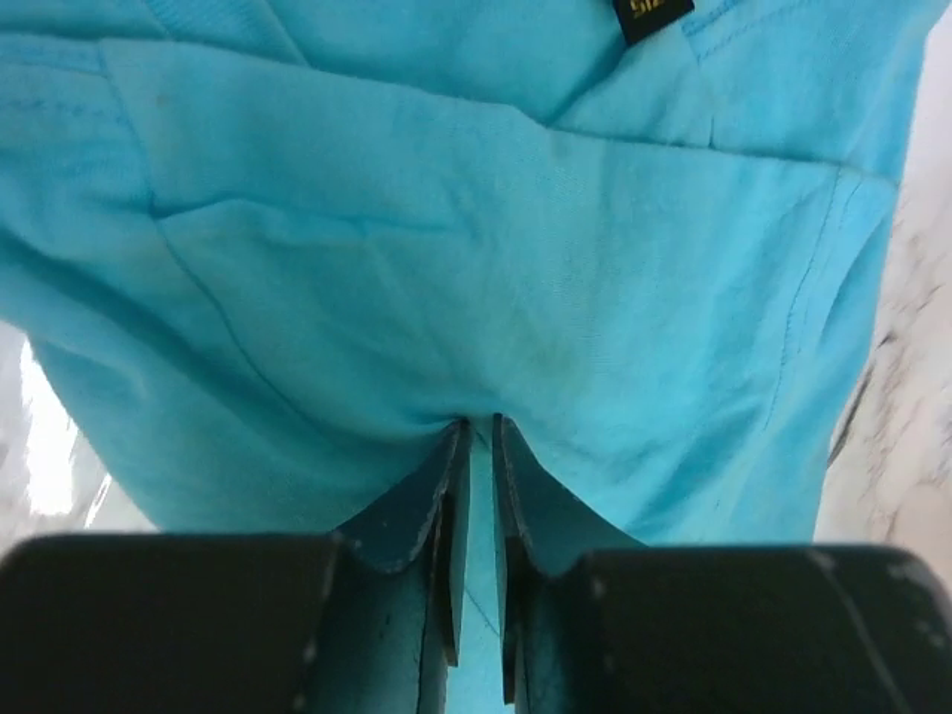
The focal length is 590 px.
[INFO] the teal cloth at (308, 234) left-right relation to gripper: left
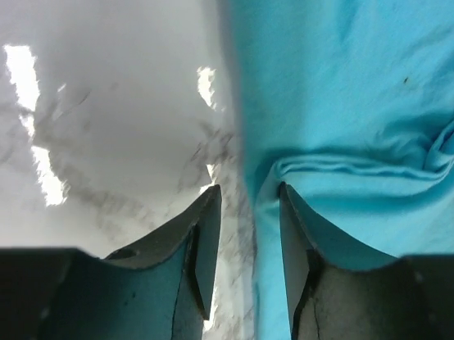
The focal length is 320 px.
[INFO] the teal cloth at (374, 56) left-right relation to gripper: right
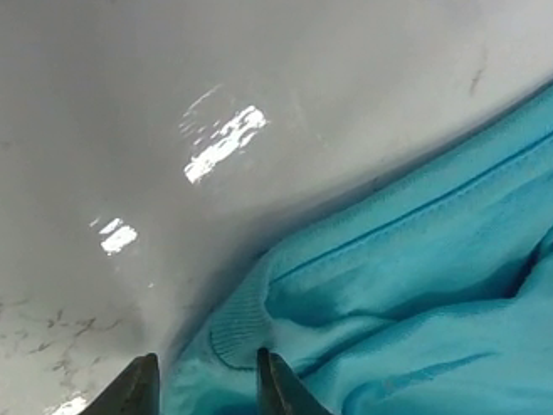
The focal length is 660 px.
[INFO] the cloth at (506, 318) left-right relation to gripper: right
